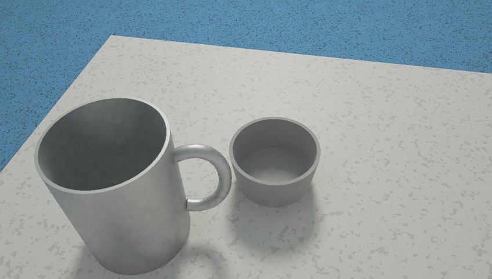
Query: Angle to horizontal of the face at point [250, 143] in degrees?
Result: about 82 deg
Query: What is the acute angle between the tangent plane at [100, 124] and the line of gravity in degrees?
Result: about 0 deg
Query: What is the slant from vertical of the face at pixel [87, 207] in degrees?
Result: about 0 deg
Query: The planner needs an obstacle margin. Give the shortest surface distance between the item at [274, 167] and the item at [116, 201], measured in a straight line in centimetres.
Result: about 1.7 centimeters
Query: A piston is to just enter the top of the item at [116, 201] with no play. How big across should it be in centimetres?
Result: about 8.0 centimeters
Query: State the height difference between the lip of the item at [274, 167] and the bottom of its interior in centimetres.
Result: about 3.3 centimeters
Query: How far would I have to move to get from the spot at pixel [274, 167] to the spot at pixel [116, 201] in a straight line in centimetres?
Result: about 16.6 centimeters
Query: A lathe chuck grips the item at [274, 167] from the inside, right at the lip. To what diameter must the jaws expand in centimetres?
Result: about 7.1 centimeters
